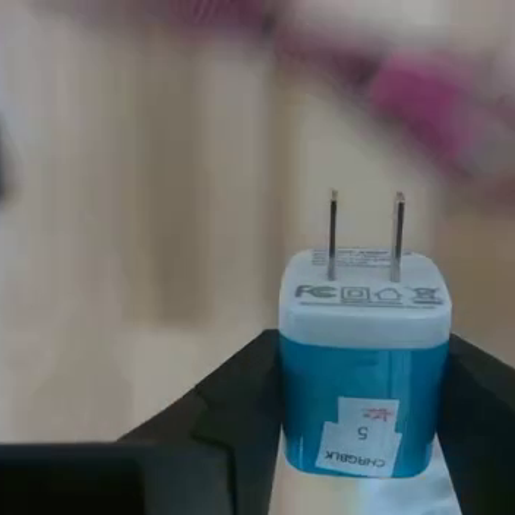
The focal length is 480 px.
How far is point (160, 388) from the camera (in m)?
0.145
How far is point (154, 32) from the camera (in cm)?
12.2
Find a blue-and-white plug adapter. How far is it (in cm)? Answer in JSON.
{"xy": [363, 359], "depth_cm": 8.3}
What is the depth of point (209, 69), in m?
0.123
